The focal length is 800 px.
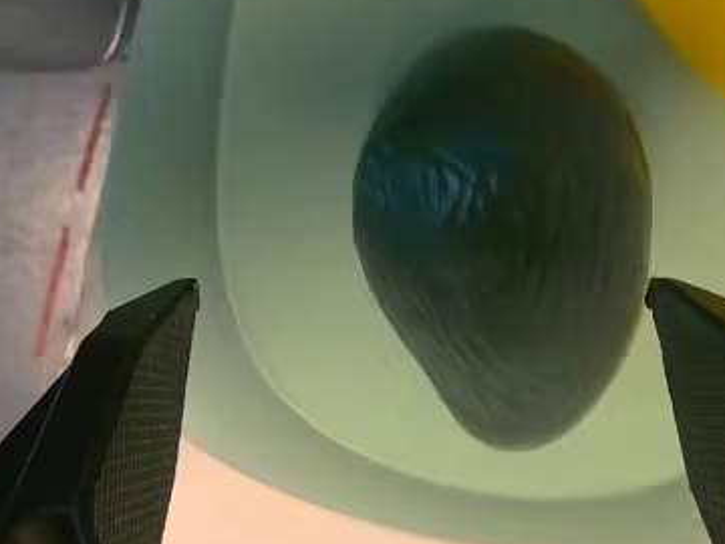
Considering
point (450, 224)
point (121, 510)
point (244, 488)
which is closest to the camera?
point (121, 510)

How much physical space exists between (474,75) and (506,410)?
72 millimetres

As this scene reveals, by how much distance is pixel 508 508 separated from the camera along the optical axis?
0.678 feet

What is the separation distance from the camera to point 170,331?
0.376ft

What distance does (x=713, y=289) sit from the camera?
190 millimetres

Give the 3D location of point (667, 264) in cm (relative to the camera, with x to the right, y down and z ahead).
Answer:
(7.2, -0.2, 18.7)

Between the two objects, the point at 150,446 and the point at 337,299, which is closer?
the point at 150,446

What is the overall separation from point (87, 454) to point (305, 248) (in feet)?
0.32

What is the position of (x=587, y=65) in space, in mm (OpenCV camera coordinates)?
(48, -44, 168)

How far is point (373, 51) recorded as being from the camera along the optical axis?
0.17 metres

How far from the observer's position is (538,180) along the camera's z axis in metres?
0.14

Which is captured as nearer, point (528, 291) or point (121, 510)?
point (121, 510)

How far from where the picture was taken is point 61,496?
81 millimetres

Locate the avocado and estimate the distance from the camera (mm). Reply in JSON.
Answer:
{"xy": [506, 232], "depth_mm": 144}

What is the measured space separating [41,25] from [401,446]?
194mm

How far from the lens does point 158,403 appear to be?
0.11 meters

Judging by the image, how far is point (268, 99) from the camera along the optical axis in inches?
6.60

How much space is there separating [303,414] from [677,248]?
0.10 meters
